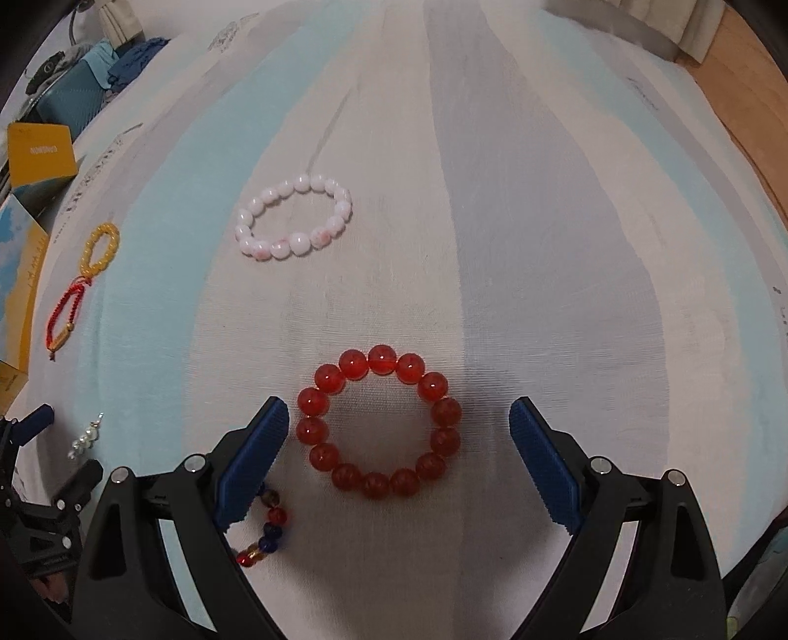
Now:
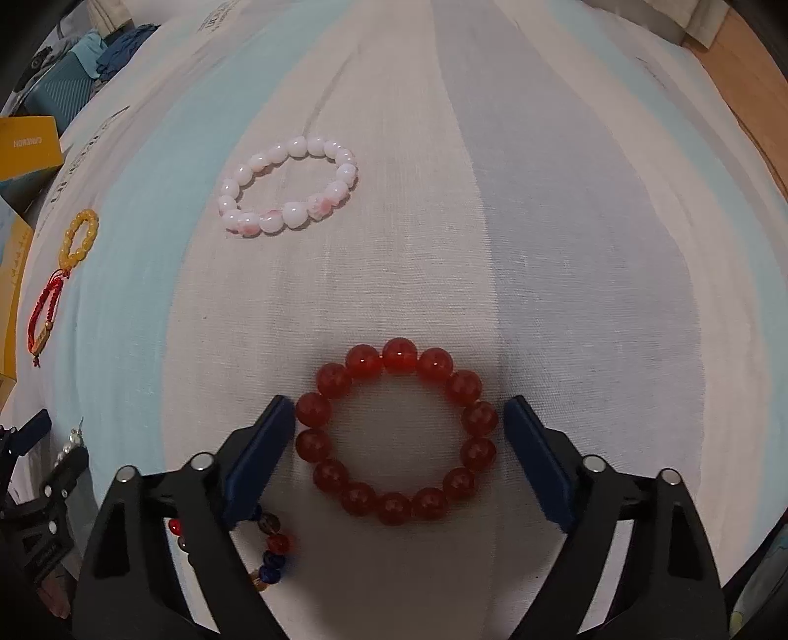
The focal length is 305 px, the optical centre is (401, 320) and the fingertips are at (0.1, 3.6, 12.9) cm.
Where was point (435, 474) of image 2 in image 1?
[409, 457]
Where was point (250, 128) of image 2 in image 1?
[261, 162]
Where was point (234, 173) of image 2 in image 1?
[248, 203]
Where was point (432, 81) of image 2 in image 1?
[423, 119]
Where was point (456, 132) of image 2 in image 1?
[439, 169]
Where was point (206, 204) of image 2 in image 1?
[224, 230]
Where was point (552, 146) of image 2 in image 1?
[527, 179]
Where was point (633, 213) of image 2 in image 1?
[601, 238]
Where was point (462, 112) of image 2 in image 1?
[447, 150]
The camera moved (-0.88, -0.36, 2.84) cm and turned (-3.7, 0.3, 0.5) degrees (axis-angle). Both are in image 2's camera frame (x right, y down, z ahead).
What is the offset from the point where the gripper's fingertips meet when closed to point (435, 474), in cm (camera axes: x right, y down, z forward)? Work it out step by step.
Same point in image 1: (409, 457)
Lens distortion: small
Corrected for the turn = (409, 457) rotated by (3.7, -0.3, -0.5) degrees = (408, 434)
Disparity in y = 434 - 474 = -40 px
Pixels from centre = 434 - 320 = 114 px
Depth = (focal length * move down - pixels from centre * move ahead) / disparity = (305 * (-0.36) - 114 * 2.84) / (-40) = (-109.8 - 323.76) / (-40) = -433.56 / (-40) = 10.8 cm
Right of the camera ≈ 1.3 cm
Down from the camera ≈ 6.0 cm
From the fingertips = (right, down, depth) - fingertips = (1.3, 6.0, 10.8) - (0.1, 3.6, 12.9) = (1.2, 2.4, -2.1) cm
Between the fingers? maybe
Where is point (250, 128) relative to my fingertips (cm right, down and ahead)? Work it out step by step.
Same point in image 1: (261, 162)
Lens distortion: too large to triangulate
Estimated depth ≈ 16.2 cm
Right of the camera ≈ -10.6 cm
Down from the camera ≈ -13.5 cm
From the fingertips = (right, down, depth) - fingertips = (-10.6, -13.5, 16.2) - (0.1, 3.6, 12.9) = (-10.7, -17.1, 3.3) cm
Between the fingers? no
